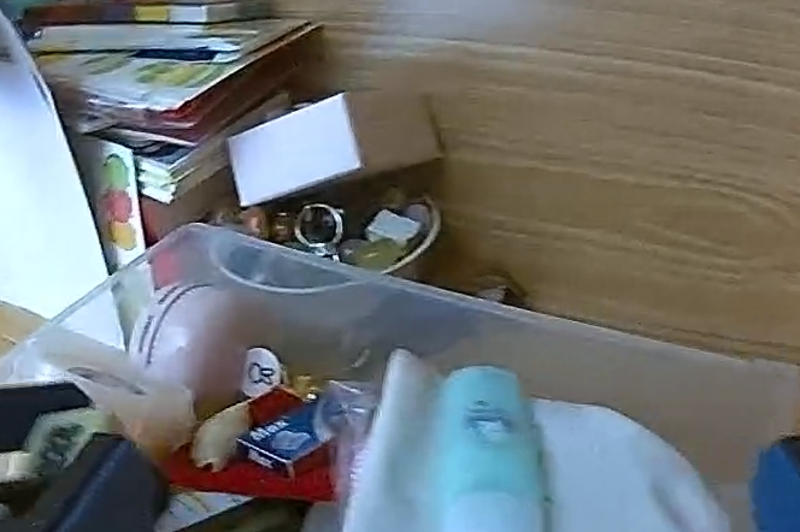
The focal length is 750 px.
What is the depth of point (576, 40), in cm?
32.1
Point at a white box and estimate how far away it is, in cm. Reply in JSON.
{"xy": [354, 131], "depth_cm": 30.9}
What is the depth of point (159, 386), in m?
0.245
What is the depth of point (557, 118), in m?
0.343
